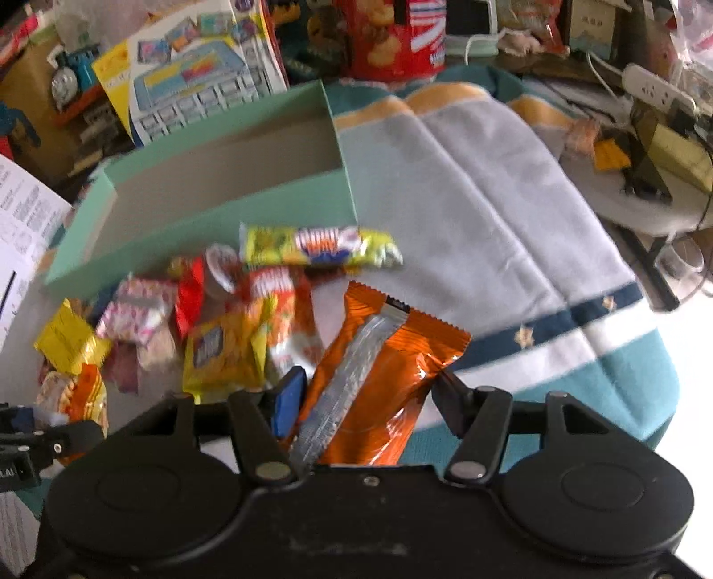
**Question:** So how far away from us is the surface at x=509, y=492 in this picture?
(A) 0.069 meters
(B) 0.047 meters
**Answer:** B

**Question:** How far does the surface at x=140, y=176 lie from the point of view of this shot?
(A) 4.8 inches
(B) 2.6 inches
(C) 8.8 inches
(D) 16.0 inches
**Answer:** D

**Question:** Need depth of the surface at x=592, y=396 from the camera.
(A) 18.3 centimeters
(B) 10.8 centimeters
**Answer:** A

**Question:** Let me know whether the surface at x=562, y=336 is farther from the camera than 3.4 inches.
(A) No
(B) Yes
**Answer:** B

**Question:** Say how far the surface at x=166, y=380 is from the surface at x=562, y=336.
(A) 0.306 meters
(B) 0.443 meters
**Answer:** A

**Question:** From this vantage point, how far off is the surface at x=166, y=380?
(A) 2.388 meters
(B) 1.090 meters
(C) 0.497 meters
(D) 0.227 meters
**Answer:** D

